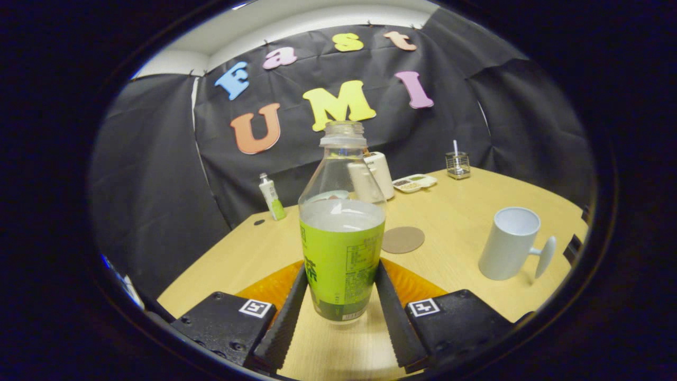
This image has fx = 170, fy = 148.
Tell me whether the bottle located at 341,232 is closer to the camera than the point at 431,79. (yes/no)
Yes.
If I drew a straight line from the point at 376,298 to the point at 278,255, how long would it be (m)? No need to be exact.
0.28
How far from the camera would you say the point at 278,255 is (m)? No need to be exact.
0.37
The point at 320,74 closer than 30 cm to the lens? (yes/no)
No.
